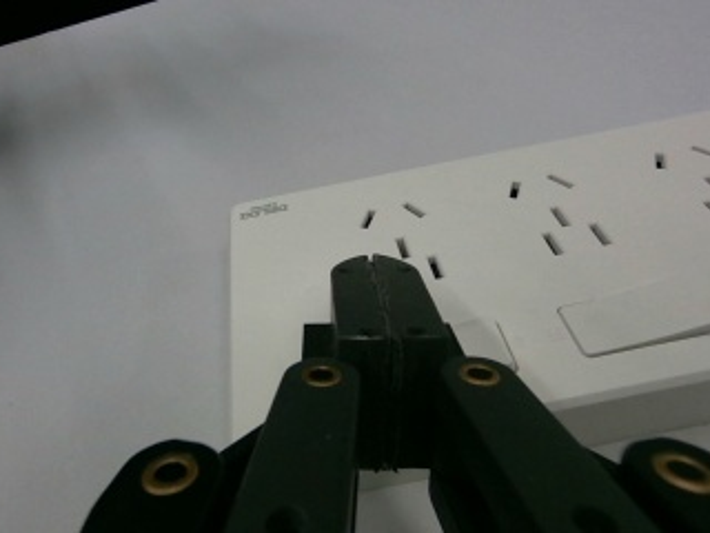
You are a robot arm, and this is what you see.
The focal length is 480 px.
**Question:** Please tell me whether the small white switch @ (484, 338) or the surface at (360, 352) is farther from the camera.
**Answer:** small white switch @ (484, 338)

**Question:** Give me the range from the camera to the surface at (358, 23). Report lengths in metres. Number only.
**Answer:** 0.300

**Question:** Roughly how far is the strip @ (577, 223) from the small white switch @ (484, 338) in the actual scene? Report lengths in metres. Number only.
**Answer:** 0.046

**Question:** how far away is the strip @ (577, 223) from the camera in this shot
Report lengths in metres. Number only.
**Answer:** 0.131

